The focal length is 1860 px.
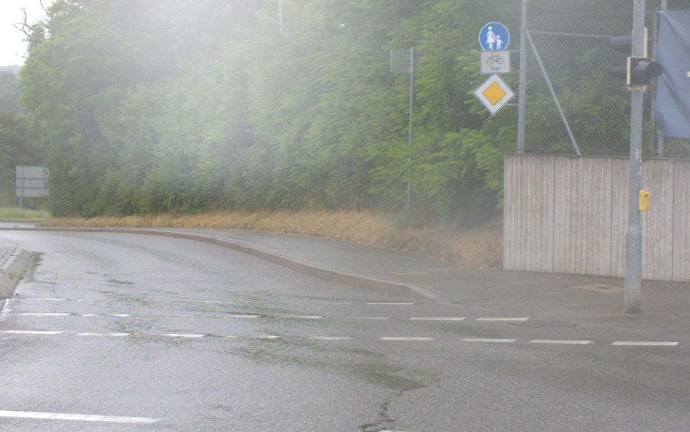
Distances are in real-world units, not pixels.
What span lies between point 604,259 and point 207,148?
4164 centimetres

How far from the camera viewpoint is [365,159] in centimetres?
4269

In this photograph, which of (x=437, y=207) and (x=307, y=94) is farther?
(x=307, y=94)

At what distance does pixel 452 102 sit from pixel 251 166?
26.7 metres

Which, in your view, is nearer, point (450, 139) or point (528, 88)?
point (528, 88)

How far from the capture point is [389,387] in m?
13.0

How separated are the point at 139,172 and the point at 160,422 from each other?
213 ft

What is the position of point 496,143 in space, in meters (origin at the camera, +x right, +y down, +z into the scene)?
(2.22, -1.05, 27.18)

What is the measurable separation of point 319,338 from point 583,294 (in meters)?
5.05

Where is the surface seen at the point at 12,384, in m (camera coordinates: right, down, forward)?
(-2.52, 1.26, 14.11)

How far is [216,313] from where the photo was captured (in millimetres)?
19217

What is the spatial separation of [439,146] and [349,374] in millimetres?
17831

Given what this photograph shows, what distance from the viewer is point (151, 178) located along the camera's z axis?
7246 cm

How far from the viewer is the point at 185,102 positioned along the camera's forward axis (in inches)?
2703

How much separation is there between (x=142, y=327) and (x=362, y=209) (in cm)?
2556

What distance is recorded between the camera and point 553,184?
936 inches

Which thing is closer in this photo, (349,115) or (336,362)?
(336,362)

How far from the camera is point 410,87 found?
3793 cm

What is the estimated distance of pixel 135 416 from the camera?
11554 millimetres

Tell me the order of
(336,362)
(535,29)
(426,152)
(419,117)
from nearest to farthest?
(336,362) < (535,29) < (426,152) < (419,117)

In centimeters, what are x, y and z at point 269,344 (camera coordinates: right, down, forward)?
(-65, 109, 1593)

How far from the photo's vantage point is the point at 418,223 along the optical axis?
33953 mm

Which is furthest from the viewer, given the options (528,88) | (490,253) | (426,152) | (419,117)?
(419,117)
